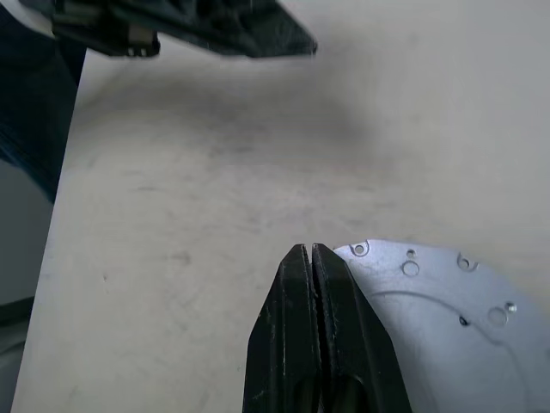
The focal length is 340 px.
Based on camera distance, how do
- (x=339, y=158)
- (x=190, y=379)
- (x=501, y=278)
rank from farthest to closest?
(x=339, y=158) > (x=190, y=379) > (x=501, y=278)

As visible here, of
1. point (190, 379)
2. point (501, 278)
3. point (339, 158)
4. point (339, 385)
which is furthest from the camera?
point (339, 158)

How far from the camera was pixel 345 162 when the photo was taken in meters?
0.154

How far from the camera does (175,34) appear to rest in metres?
0.121

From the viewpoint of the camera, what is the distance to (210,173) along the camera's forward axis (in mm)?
167

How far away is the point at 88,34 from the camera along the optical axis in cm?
13.1

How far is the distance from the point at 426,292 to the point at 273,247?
0.064 metres

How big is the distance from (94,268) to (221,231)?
0.062 m

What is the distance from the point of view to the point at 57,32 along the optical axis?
131 millimetres

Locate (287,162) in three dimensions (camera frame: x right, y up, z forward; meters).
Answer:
(0.008, 0.020, 0.160)

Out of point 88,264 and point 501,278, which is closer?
point 501,278

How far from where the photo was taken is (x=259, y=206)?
15.1cm

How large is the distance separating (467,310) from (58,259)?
170mm

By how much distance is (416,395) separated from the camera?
7.9 cm

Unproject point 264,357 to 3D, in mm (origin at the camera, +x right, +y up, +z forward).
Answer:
(-1, -29, 63)

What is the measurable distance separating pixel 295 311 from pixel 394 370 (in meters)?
0.021

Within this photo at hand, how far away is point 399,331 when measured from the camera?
0.088m

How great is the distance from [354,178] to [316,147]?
0.082 ft

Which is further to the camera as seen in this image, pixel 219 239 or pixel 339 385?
pixel 219 239

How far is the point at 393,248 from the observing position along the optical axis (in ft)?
0.327

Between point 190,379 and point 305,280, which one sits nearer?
point 305,280

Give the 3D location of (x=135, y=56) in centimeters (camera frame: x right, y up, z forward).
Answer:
(-5.7, 6.3, 14.3)
